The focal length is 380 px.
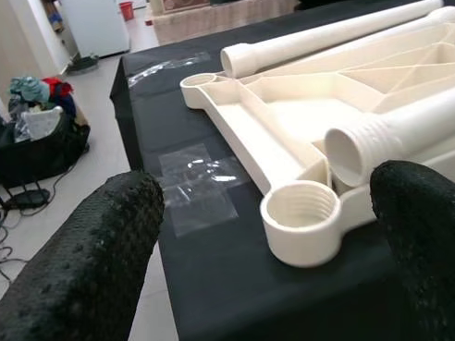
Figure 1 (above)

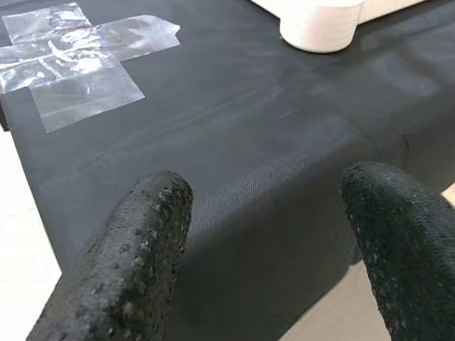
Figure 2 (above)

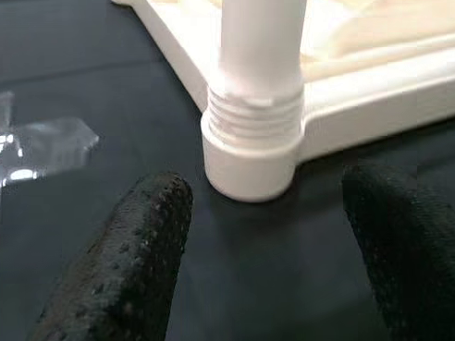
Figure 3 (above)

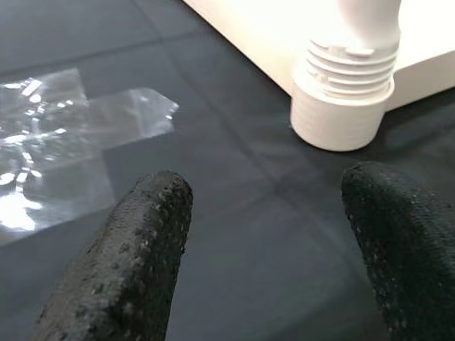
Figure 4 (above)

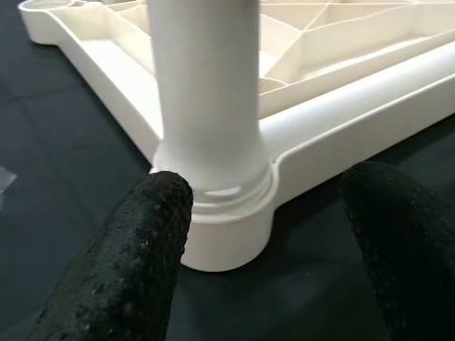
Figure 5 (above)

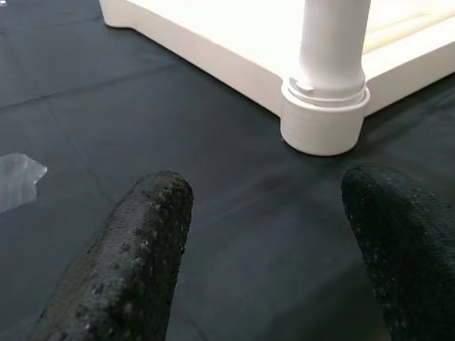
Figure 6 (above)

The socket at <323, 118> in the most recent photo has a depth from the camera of 23 cm.
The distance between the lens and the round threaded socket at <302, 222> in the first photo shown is 26 cm.
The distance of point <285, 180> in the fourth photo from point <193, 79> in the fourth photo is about 12 cm.
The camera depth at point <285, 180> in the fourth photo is 20 cm.
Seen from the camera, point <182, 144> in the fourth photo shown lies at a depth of 22 cm.
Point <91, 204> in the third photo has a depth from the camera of 20 cm.
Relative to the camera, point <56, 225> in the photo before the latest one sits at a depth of 19 cm.
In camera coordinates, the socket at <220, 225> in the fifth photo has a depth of 15 cm.
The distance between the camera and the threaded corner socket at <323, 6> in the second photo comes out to 23 cm.
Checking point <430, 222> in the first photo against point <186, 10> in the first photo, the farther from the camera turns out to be point <186, 10> in the first photo.
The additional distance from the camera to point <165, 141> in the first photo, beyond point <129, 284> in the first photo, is 39 cm.
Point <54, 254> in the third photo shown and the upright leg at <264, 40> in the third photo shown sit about 14 cm from each other.
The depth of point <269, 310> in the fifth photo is 16 cm.
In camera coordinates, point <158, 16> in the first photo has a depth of 133 cm.
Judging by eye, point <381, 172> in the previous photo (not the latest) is 9 cm from the camera.
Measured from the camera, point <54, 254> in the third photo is 18 cm away.
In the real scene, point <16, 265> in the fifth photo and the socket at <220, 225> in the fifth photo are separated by 10 cm, point to point.
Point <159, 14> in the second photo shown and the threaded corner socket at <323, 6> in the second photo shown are 13 cm apart.
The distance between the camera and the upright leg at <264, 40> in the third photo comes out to 15 cm.
